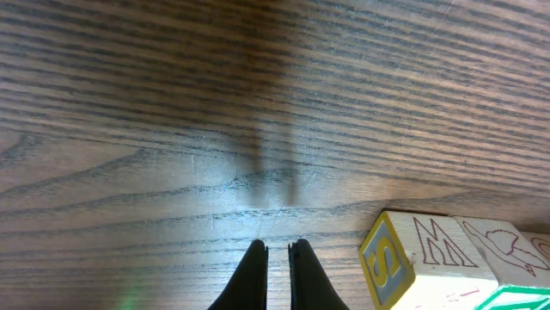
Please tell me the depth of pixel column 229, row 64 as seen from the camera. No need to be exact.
Somewhere near 3 inches.
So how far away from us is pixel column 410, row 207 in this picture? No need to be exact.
Pixel column 410, row 207 sits about 4 inches away.
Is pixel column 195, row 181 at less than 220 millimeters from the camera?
Yes
